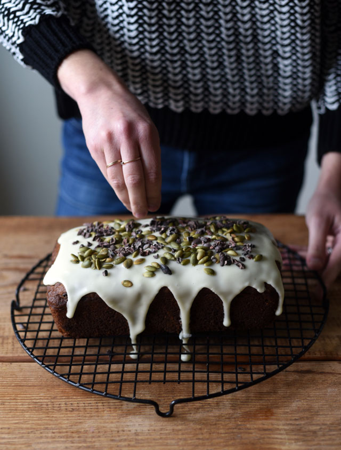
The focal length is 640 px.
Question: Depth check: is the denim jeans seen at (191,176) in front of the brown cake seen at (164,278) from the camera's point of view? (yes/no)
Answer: No.

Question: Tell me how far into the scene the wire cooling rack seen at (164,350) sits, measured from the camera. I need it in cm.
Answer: 69.2 cm.

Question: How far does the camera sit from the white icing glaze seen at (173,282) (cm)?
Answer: 66.5 cm.

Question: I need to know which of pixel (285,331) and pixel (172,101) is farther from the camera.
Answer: Pixel (172,101).

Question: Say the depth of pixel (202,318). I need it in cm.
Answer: 69.4 cm.

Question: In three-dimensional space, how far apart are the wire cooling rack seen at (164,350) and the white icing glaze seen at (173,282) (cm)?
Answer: 8.0 cm.

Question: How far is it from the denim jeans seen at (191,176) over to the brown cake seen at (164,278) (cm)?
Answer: 27.5 cm.

